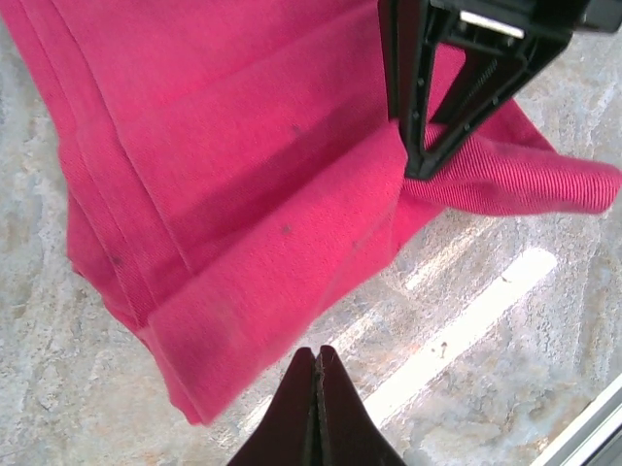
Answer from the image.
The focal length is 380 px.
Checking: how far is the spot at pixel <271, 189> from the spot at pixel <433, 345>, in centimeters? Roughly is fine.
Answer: ~14 centimeters
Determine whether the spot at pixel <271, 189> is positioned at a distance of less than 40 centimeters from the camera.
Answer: yes
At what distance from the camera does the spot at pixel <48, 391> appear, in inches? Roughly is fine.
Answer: ~8 inches
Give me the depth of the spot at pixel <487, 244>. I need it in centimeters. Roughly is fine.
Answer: ~25 centimeters
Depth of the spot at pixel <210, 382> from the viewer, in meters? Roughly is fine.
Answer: ~0.15 meters
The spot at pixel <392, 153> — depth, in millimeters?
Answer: ~168 millimeters
